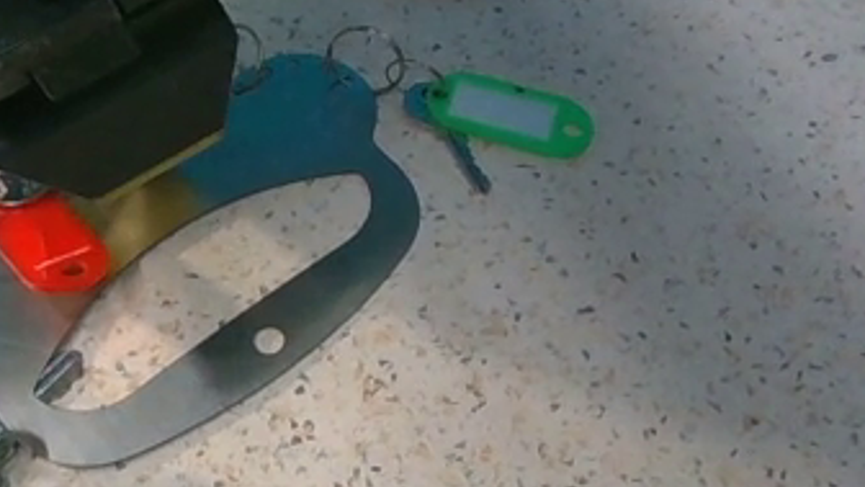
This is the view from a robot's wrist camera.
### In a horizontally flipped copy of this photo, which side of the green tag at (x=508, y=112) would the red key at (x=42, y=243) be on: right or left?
right

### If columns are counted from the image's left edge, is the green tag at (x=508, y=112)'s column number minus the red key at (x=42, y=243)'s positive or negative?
positive

